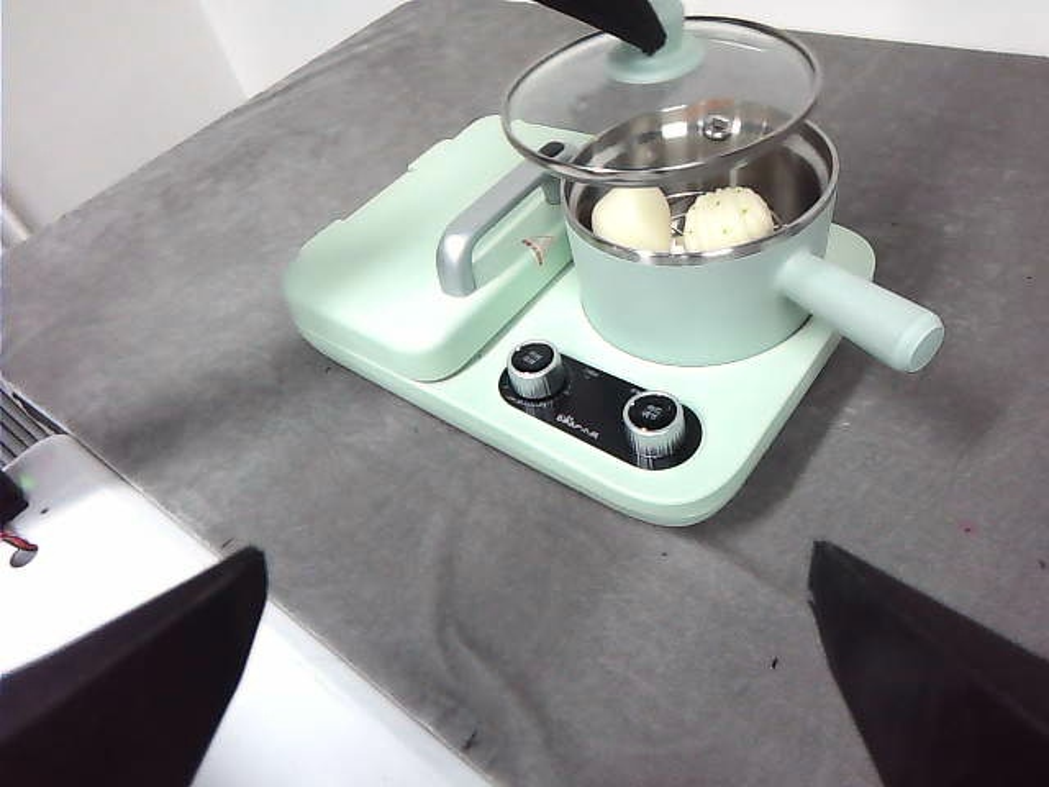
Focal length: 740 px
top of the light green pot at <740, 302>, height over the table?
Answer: Its top is 13.9 cm up.
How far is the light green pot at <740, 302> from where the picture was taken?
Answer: Somewhere near 40.6 cm.
